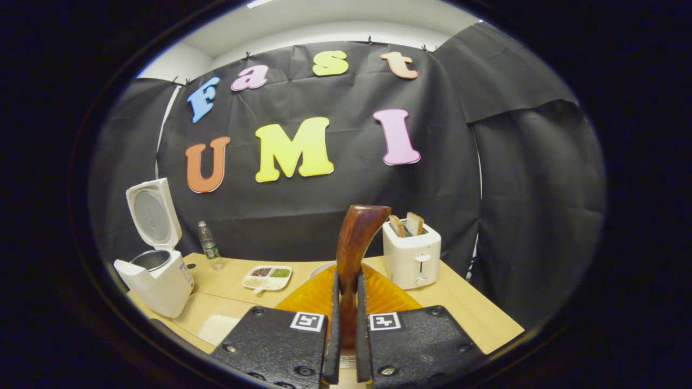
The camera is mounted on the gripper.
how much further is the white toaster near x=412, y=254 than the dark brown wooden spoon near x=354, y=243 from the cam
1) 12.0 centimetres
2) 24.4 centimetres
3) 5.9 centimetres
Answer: 2
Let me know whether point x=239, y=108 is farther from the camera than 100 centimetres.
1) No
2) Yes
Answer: 1
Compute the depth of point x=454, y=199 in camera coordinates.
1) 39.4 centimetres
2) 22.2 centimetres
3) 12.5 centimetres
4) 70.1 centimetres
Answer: 4
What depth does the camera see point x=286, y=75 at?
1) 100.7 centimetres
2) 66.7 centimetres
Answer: 2
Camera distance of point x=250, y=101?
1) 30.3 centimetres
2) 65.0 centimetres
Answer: 2
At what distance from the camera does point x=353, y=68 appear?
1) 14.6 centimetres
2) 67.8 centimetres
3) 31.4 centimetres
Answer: 2
